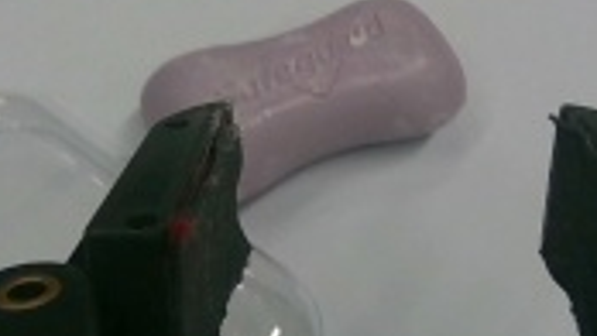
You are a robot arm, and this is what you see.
Query: Distance to point 430,46 exceeds distance to point 584,207 by how much?
Result: About 12.6 centimetres
Query: Distance to point 430,224 exceeds distance to point 125,282 by how much?
Result: About 14.0 centimetres
Query: Tell me how far into the scene point 355,101 sits, measured from the camera.
Result: About 21.0 centimetres
Query: Depth reading at point 176,90?
Result: About 20.7 centimetres
Query: Tell me how far into the scene point 516,324 sits, measured from the camera.
Result: About 20.0 centimetres
Query: Let me check the distance from point 584,207 to point 176,90.
Result: About 13.7 centimetres
